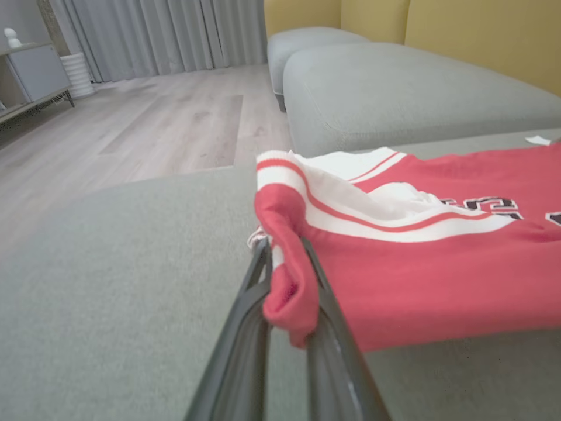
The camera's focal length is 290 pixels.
Let me know the depth of pixel (72, 337). That's 0.6 ft.
Is pixel (544, 19) nearer the camera than pixel (103, 115), or is it the reverse? It looks like pixel (544, 19) is nearer.
Can you estimate how far pixel (170, 20) is from pixel (85, 22)? About 2.9 ft apart.
How far is it from pixel (103, 115) over to pixel (544, 19)? Close to 7.9 ft.
depth of pixel (48, 43) 7.0 ft.
Who's closer to the camera, pixel (99, 210) or pixel (170, 20)? The nearer one is pixel (99, 210).
distance from camera to pixel (85, 22)? Close to 9.7 ft.
What is the direct line distance between pixel (99, 210) and pixel (72, 337)? That's roughly 0.6 ft.
